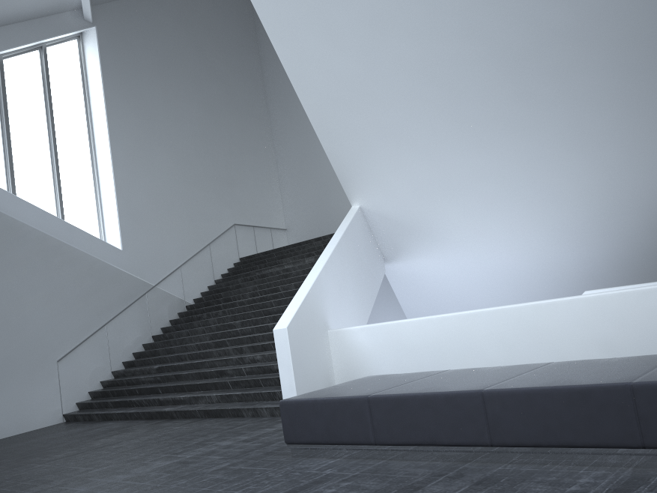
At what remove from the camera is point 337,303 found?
481 inches

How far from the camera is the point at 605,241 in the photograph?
12314mm

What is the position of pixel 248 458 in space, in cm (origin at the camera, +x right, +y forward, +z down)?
(-83, 694, 220)

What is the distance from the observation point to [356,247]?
14285 millimetres

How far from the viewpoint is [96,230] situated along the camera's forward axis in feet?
54.4

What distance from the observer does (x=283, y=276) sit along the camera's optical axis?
54.9 ft

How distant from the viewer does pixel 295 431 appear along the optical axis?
6584 mm

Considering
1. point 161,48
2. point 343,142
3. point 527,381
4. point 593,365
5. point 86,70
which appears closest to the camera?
point 527,381

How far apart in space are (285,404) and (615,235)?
7.99 m

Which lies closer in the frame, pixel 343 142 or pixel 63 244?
pixel 343 142

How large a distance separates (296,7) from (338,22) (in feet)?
2.53

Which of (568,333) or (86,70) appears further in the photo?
(86,70)

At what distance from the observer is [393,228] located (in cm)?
1540

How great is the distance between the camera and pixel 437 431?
5.52 meters

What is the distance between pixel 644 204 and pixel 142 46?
13.9 m

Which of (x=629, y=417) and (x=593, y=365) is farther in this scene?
(x=593, y=365)

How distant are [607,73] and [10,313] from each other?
11.6 metres

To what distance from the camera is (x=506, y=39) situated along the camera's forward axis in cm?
956

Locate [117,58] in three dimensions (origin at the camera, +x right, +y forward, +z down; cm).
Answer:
(-560, 1754, -500)

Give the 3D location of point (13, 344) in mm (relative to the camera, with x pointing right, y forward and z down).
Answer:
(-6233, 13210, 1934)

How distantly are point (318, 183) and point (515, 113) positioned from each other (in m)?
12.9

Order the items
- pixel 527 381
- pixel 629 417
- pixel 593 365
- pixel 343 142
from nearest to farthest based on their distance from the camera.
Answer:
pixel 629 417, pixel 527 381, pixel 593 365, pixel 343 142

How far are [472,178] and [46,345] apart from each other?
9.33 m
